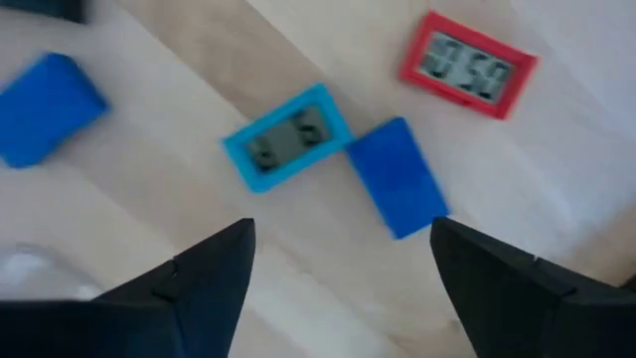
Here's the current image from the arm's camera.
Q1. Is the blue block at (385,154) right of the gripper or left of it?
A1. right

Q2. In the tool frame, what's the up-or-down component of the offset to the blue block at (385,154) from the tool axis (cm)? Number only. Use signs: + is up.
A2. 0.5

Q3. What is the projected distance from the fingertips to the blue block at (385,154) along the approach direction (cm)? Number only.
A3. 7.6

